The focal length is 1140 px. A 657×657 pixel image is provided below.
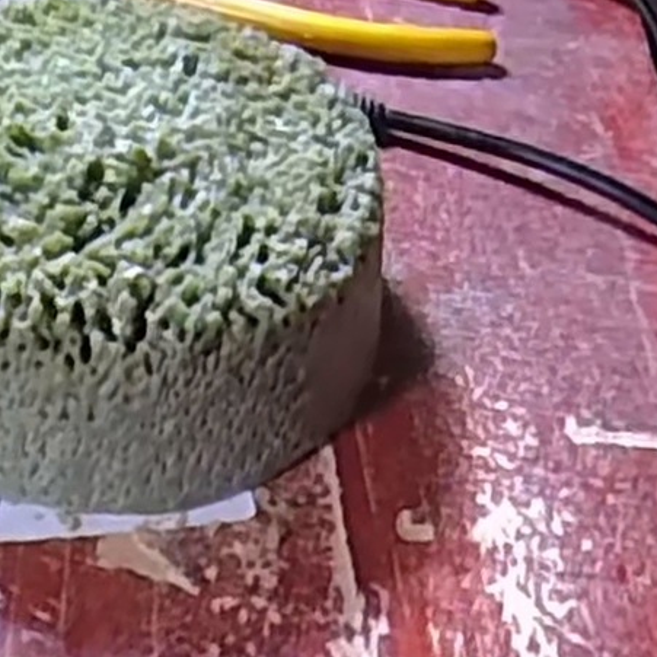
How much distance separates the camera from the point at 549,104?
312 mm

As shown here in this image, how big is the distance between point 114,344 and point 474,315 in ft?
0.321

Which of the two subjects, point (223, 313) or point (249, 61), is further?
point (249, 61)

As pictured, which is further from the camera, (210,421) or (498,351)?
(498,351)

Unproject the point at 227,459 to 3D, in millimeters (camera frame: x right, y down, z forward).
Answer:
(-18, 23, 200)

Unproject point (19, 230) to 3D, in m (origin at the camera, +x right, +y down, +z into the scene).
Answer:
(-0.050, -0.016, 0.181)

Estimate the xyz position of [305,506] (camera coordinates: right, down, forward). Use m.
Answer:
(-0.004, 0.032, 0.208)

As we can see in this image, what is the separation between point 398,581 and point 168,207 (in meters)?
0.075

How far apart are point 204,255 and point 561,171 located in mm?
122

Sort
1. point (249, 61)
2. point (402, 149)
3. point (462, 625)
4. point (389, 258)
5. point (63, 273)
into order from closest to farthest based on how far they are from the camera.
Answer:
point (63, 273) < point (462, 625) < point (249, 61) < point (389, 258) < point (402, 149)

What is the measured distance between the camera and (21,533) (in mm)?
193

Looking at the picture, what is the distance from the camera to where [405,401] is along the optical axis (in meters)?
0.229

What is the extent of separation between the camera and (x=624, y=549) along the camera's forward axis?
0.701ft

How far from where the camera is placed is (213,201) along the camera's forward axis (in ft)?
0.642

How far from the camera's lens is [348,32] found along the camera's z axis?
30.7 centimetres

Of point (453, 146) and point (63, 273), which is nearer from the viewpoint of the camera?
point (63, 273)

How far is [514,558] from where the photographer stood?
0.208m

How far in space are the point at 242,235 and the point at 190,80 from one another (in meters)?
0.043

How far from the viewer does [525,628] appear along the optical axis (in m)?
0.199

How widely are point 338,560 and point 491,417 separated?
0.155ft

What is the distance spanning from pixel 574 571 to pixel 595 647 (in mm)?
14

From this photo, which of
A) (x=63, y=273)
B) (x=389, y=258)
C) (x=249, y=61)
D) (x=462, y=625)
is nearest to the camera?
(x=63, y=273)

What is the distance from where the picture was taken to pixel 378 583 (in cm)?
20.0
